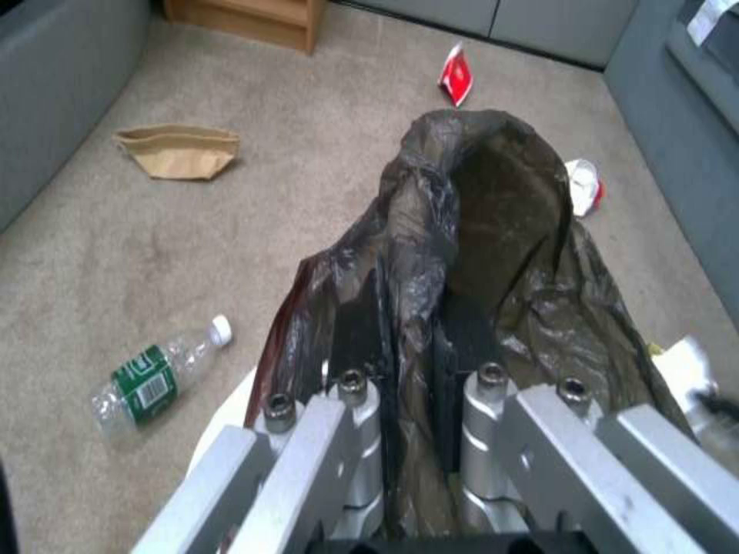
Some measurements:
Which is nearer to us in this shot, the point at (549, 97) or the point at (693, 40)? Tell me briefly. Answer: The point at (693, 40), by the look of it.
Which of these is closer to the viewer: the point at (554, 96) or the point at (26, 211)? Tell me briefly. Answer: Going with the point at (26, 211).
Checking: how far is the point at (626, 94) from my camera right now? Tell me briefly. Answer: About 115.1 centimetres.
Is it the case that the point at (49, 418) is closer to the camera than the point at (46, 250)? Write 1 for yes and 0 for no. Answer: 1
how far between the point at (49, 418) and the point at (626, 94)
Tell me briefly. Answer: About 149.1 centimetres apart.
